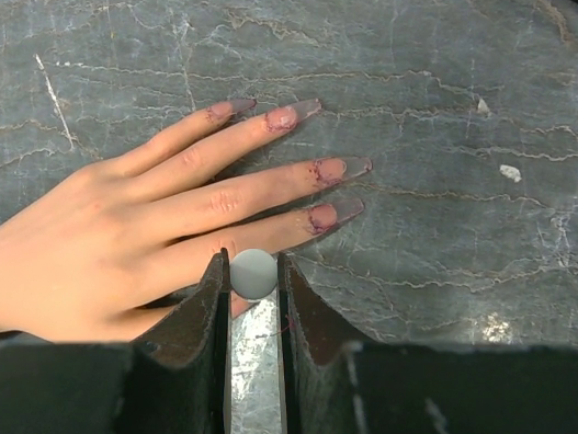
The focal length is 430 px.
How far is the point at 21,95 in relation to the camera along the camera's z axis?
0.242 m

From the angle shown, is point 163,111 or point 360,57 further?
point 163,111

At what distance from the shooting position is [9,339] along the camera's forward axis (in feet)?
0.707

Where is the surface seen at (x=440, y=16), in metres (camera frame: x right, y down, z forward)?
(0.061, -0.081, 0.173)

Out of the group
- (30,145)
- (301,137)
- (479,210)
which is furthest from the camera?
(30,145)

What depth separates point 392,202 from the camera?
176 mm

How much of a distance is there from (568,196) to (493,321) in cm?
5.2

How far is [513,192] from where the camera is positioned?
16.3 centimetres

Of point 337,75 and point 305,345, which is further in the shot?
point 337,75

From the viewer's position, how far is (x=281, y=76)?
19.2 centimetres

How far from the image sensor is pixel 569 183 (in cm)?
15.7

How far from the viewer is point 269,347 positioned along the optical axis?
7.43 inches

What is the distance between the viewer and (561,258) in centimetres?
15.7

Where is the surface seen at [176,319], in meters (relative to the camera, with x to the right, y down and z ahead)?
(-0.024, 0.022, 0.090)

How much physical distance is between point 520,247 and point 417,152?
0.051 metres

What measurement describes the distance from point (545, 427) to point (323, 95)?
168 millimetres

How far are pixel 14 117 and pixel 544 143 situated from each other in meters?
0.271

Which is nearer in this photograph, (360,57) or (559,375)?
(559,375)

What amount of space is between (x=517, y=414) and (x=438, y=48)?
168 millimetres

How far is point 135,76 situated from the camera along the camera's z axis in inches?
8.55

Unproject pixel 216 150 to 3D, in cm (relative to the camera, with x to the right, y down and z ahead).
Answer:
(-3.1, -2.8, 17.9)

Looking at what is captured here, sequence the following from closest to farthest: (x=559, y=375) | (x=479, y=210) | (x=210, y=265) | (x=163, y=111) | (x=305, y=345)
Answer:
1. (x=559, y=375)
2. (x=305, y=345)
3. (x=210, y=265)
4. (x=479, y=210)
5. (x=163, y=111)

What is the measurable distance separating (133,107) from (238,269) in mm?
130
